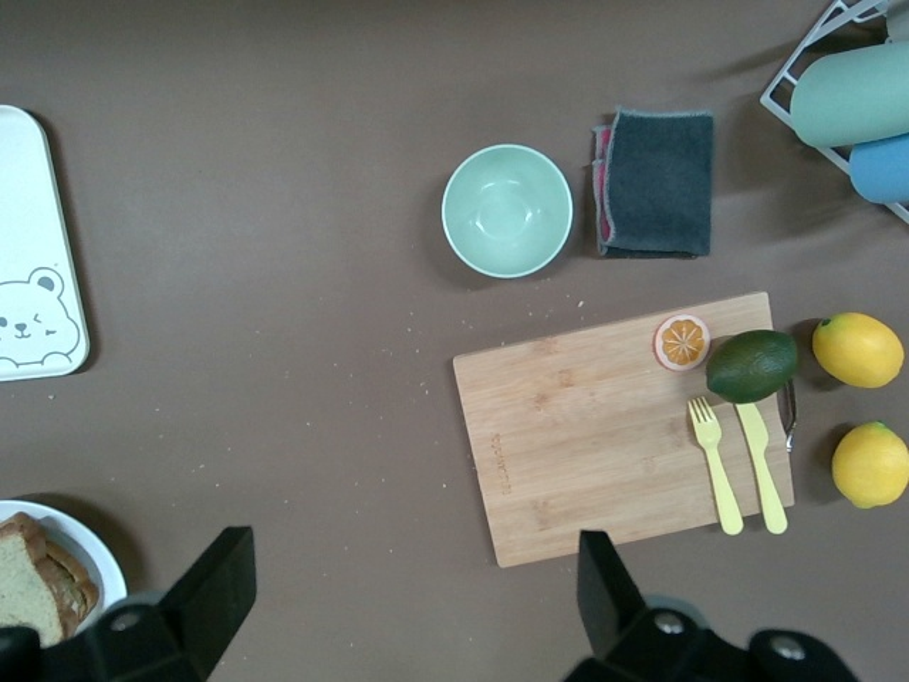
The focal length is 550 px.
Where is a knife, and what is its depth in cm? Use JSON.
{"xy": [753, 425], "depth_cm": 57.1}
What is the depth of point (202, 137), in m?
0.544
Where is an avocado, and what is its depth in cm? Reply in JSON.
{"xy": [753, 363], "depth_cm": 50.4}
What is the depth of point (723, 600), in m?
0.616
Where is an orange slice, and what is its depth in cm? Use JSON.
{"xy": [683, 337], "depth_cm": 55.7}
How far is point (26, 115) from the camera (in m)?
0.531
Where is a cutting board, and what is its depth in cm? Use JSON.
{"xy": [583, 434], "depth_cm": 57.5}
